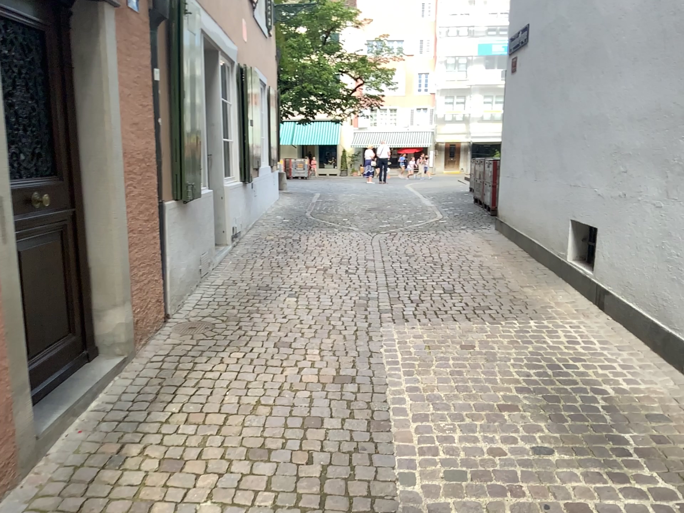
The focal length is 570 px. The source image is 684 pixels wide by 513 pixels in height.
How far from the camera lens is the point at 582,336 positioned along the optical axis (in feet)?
12.6

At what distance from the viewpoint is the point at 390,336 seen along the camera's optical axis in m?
3.94

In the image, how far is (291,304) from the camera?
15.2ft

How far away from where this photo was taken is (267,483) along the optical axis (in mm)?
2307

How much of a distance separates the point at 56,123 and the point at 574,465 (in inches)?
117

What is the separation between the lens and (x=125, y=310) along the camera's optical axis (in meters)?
3.49

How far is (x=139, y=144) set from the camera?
142 inches

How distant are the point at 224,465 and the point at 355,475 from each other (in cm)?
56

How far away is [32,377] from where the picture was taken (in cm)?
253

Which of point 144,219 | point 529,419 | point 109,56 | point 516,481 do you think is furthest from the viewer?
point 144,219

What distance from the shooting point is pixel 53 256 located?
9.49 ft

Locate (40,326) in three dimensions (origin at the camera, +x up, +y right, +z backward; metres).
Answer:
(-0.33, -1.42, -2.72)

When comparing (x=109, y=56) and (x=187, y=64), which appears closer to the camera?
(x=109, y=56)

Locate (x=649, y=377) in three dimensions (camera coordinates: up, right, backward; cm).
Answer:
(-68, 178, -322)

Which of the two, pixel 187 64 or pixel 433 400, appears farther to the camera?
pixel 187 64

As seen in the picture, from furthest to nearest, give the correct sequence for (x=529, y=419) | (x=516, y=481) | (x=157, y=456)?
(x=529, y=419)
(x=157, y=456)
(x=516, y=481)

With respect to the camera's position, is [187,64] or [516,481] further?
[187,64]

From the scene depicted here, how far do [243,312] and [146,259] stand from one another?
949 millimetres

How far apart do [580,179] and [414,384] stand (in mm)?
2768

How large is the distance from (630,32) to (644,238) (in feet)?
4.83

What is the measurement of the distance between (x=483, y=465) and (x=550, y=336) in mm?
1685

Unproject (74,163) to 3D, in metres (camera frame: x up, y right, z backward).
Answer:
(0.51, -1.43, -3.11)

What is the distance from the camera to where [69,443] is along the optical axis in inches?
100
